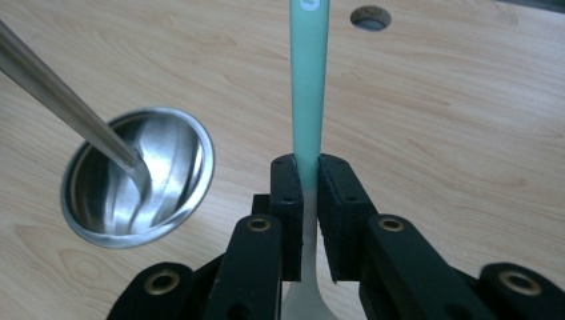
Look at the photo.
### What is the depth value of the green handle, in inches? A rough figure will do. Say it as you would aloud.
three inches

